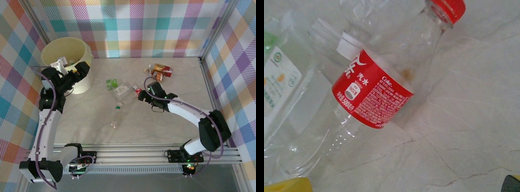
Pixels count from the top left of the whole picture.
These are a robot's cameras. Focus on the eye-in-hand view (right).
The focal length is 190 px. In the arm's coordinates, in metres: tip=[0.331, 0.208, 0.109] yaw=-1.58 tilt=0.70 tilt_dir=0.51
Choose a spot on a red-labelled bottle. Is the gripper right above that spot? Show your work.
Red-labelled bottle: at (374, 91)
Going straight down, the gripper lands at: (445, 163)
Gap right in the picture ≈ -0.042 m
Gap up in the picture ≈ 0.060 m
Picture right, in the arm's axes = (cos(yaw), sin(yaw)) = (cos(-1.58), sin(-1.58)) = (-0.009, -1.000)
Picture up, in the arm's axes = (-sin(yaw), cos(yaw)) = (1.000, -0.009)
Move = gap right · picture right + gap up · picture up = -0.042 · (-0.009, -1.000) + 0.060 · (1.000, -0.009) = (0.060, 0.041) m
New position = tip + move = (0.331, 0.208) + (0.060, 0.041) = (0.391, 0.249) m
Distance to move = √(0.060² + 0.041²) = 0.073 m
Lined up (within 0.02 m)? 0.073 ≥ 0.02, so no
